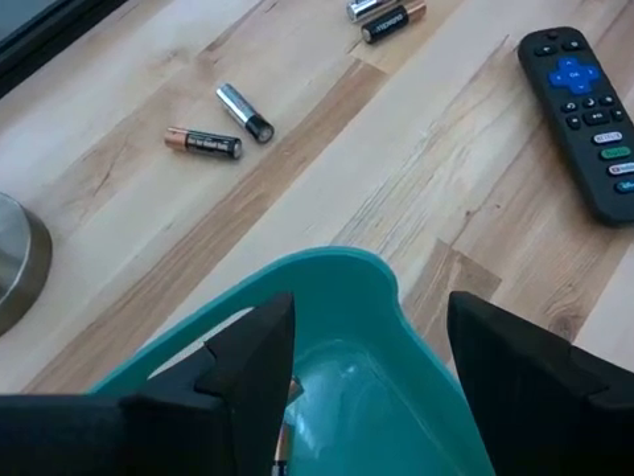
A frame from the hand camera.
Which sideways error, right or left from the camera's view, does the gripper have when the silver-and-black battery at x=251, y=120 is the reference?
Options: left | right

right

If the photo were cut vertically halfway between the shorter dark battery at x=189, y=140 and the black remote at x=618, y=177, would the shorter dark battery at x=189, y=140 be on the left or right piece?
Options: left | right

left

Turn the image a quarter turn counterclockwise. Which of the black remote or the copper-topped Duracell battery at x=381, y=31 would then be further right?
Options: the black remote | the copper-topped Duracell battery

the black remote

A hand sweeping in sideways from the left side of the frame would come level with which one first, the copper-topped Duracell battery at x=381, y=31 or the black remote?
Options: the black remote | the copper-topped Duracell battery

the copper-topped Duracell battery

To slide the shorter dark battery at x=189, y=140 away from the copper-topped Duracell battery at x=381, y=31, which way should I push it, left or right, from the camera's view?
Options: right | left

left

